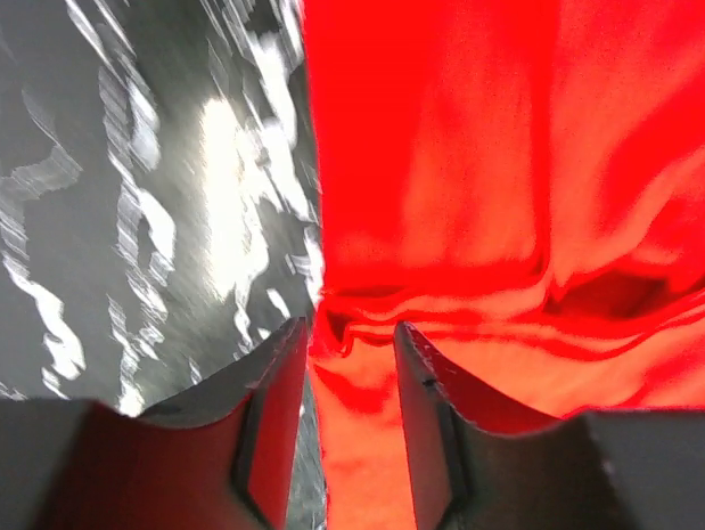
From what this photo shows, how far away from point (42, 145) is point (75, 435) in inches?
7.53

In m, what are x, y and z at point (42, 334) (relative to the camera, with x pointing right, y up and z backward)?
(-0.155, -0.035, -0.221)

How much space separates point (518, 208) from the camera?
7.69 inches

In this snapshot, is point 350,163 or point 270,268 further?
point 270,268

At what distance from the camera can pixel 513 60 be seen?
168mm

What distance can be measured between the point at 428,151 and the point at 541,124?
4.7 cm

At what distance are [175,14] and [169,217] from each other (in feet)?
0.261

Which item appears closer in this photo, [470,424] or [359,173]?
[470,424]

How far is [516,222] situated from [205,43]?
5.77 inches

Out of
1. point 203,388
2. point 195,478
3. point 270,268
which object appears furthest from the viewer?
point 270,268

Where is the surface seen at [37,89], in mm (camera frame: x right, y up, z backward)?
(-121, 67, -171)

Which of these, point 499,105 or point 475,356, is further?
point 475,356

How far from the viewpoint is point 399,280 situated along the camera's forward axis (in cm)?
20.8

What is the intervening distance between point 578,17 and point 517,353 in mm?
151

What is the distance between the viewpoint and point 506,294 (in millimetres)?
211

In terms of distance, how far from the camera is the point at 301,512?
29.0 centimetres

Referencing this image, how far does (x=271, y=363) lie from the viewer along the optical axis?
0.099 metres

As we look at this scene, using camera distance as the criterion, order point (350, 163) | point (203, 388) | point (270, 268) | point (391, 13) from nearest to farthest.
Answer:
point (203, 388) → point (391, 13) → point (350, 163) → point (270, 268)

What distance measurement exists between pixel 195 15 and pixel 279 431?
148 millimetres

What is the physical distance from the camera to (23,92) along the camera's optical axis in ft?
0.561

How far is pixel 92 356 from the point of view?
22.8cm

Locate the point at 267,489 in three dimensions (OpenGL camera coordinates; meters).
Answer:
(-0.016, -0.042, -0.082)

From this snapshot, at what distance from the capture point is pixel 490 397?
8.1 cm
